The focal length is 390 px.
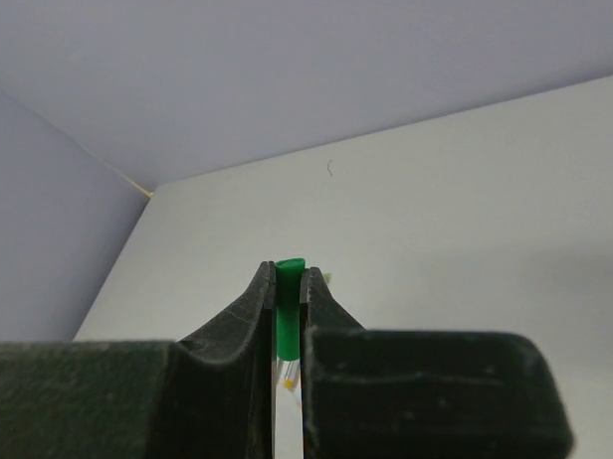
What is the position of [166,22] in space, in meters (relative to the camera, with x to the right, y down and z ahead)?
(-0.190, -0.281, 0.526)

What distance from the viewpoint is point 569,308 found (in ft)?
1.099

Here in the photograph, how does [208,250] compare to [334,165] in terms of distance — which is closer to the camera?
[334,165]

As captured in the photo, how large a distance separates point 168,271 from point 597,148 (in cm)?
63.7

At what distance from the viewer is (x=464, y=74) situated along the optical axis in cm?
49.7

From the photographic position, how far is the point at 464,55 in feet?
1.554

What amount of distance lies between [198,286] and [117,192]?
0.406m

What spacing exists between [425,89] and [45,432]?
57.2cm

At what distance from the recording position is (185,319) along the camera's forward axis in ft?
1.939

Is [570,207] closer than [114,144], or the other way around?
[570,207]

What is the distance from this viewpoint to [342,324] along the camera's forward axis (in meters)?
0.088

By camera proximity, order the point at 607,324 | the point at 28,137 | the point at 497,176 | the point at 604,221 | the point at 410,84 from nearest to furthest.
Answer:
the point at 607,324 → the point at 604,221 → the point at 497,176 → the point at 410,84 → the point at 28,137

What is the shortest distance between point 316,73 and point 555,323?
419 mm

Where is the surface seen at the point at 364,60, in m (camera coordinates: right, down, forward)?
(0.077, -0.224, 0.511)

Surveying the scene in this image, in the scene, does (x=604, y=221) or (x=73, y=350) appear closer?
(x=73, y=350)

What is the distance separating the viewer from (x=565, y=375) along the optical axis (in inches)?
1.25

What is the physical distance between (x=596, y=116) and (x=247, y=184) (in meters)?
0.519

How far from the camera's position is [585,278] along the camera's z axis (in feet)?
1.121

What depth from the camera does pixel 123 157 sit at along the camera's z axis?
0.833m

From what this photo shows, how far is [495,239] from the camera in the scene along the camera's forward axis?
40.6 cm

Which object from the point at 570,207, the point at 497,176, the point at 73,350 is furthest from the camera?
the point at 497,176

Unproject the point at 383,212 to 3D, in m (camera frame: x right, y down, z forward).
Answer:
(0.100, -0.023, 0.507)

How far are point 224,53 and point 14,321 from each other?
1.964ft
